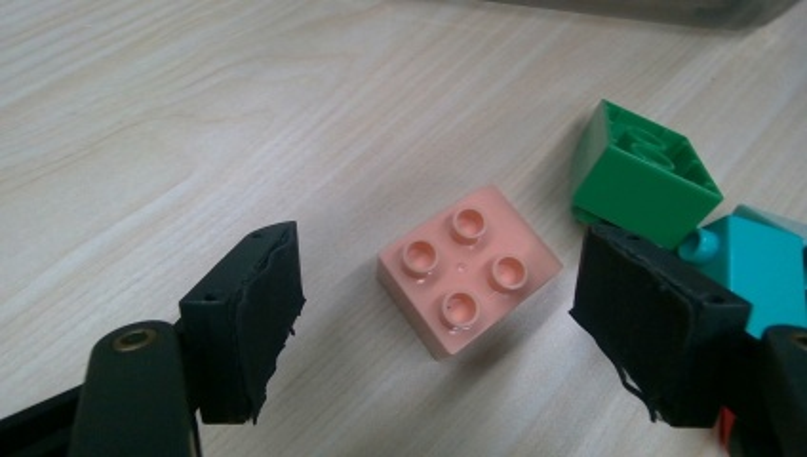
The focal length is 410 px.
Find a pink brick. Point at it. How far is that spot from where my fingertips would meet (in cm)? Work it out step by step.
Where the fingertips would meet: pixel (440, 252), depth ≈ 11.2 cm
Pink brick: pixel (472, 261), depth ≈ 10.9 cm
Ahead = object depth - fingertip depth = 10.9 - 11.2 = -0.3 cm
Right of the fingertips ≈ 0.8 cm
Down from the fingertips ≈ 0.2 cm
Total distance = √(ahead² + right² + down²) = √((-0.3)² + 0.8² + 0.2²) = 0.9 cm
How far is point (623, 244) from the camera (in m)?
0.082
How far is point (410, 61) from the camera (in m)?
0.156
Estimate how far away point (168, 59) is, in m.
0.147
